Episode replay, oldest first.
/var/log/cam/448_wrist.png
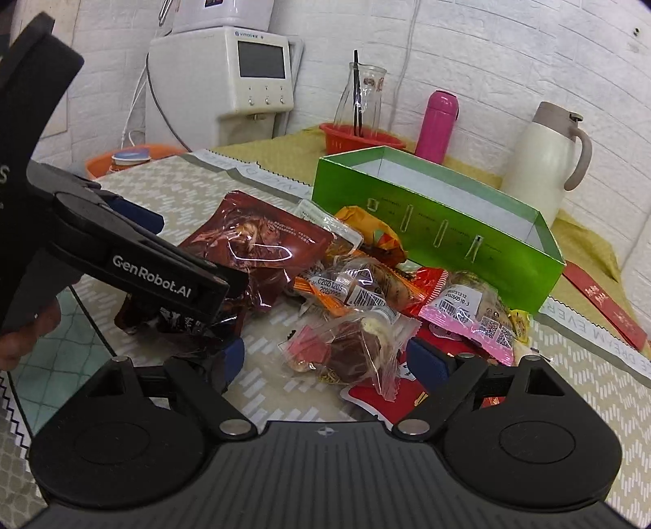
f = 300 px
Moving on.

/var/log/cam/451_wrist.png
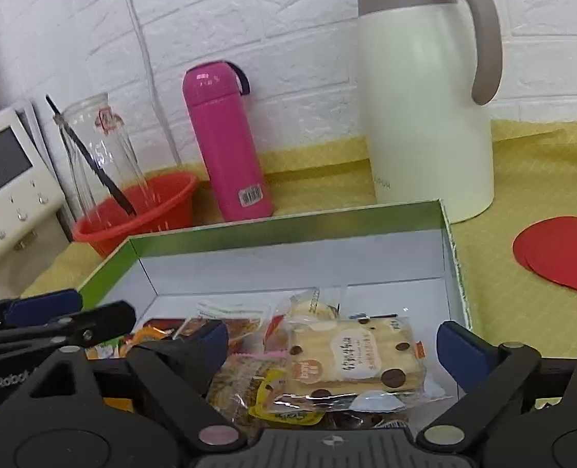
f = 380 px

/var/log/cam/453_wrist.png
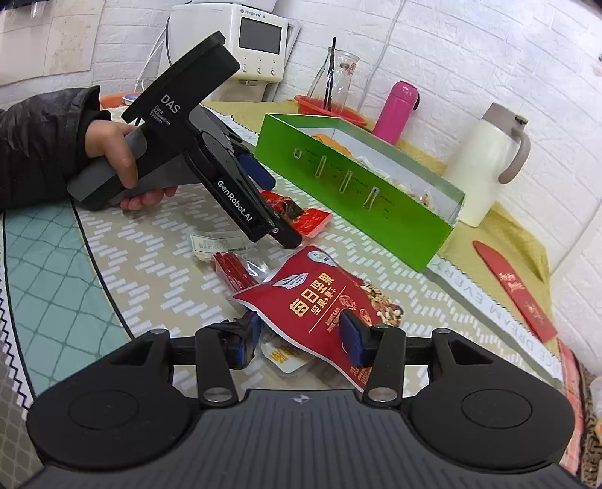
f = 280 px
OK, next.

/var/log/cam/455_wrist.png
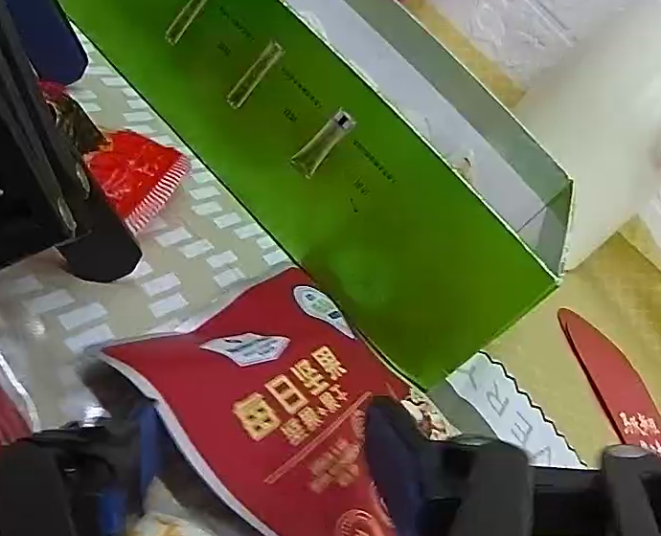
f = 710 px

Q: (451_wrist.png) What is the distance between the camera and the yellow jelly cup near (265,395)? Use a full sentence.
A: Along the camera's viewing axis, the yellow jelly cup near (265,395) is 168 mm out.
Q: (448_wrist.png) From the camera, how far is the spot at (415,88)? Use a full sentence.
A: The distance from the camera to the spot at (415,88) is 594 mm.
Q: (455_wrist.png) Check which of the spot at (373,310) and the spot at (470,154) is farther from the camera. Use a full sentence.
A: Of the spot at (373,310) and the spot at (470,154), the camera is farther from the spot at (470,154).
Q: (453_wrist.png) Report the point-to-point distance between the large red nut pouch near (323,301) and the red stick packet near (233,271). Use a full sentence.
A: The real-world distance between the large red nut pouch near (323,301) and the red stick packet near (233,271) is approximately 70 mm.
